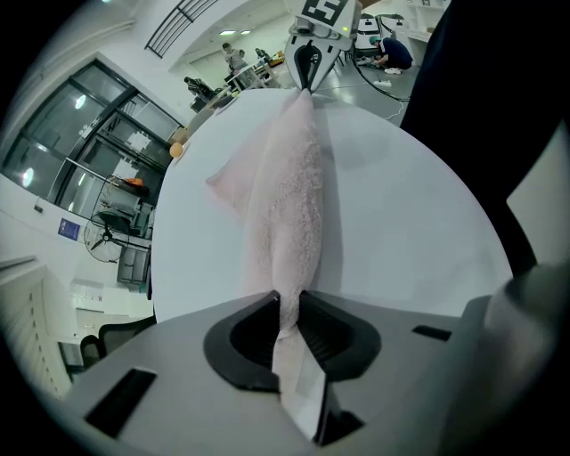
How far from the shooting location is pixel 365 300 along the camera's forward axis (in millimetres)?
103

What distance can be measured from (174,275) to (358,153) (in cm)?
40.2

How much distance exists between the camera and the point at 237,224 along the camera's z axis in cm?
18.6

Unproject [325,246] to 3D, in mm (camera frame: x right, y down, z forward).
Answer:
(40, 20, 129)

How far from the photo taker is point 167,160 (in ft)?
8.423

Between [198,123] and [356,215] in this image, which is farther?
[198,123]

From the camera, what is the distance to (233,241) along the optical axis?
180mm

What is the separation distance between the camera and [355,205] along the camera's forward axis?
128mm

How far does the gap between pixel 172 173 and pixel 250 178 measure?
0.590 meters

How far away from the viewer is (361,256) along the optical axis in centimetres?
11.3

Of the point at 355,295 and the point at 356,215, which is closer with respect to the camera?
the point at 355,295

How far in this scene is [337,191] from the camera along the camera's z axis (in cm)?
14.1

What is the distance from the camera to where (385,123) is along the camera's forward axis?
0.139 metres

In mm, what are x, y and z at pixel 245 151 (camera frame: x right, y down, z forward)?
(-74, -138, 224)

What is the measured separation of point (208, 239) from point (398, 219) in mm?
260

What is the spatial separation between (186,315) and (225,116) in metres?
0.634

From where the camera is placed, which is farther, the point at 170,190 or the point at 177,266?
the point at 170,190

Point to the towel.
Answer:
[289,179]
